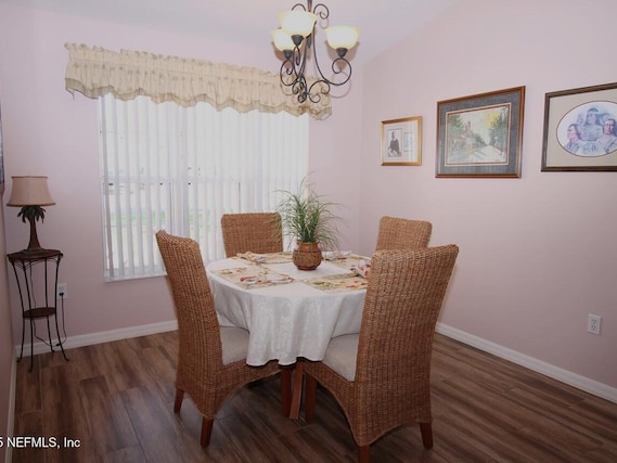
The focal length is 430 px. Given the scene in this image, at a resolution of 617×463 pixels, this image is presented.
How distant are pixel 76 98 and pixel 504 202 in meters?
3.26

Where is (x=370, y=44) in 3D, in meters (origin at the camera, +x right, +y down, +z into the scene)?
(0.58, -1.76, 4.10)

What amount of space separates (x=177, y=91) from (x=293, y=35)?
1620mm

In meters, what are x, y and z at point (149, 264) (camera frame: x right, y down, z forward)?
(-1.34, 0.27, 3.64)

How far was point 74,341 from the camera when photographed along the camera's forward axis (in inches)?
133

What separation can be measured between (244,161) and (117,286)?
1.52 meters

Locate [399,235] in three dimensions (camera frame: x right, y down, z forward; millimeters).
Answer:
(635, 30, 3021)

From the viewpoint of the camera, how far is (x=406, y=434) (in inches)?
89.9

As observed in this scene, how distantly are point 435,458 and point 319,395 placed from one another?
802mm

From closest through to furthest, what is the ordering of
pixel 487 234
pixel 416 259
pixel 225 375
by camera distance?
pixel 416 259, pixel 225 375, pixel 487 234

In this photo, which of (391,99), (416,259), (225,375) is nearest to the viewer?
(416,259)

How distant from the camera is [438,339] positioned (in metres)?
3.63

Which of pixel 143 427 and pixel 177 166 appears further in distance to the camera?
pixel 177 166

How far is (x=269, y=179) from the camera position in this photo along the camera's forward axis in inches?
163

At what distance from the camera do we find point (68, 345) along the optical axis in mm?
3345

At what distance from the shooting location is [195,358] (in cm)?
215

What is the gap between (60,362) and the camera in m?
3.09

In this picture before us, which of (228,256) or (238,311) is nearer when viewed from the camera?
(238,311)

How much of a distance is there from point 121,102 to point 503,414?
134 inches

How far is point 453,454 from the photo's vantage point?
6.92 ft

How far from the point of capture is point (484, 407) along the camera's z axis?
255cm

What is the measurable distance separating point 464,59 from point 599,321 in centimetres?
214

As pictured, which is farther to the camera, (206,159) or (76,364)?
(206,159)
